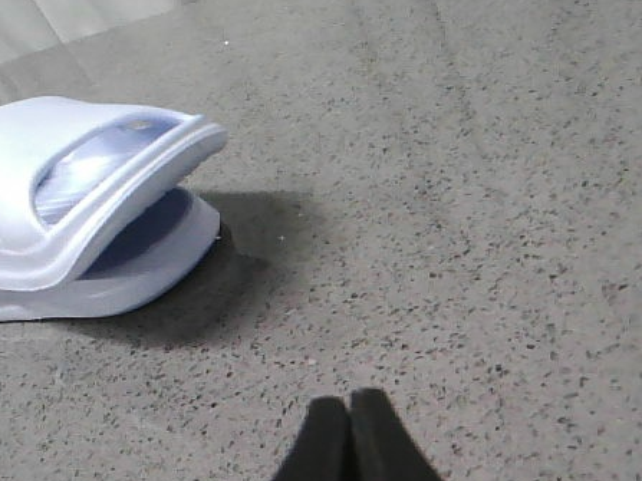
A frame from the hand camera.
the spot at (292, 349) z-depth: 26 centimeters
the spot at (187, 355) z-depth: 29 centimeters
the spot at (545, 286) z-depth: 23 centimeters
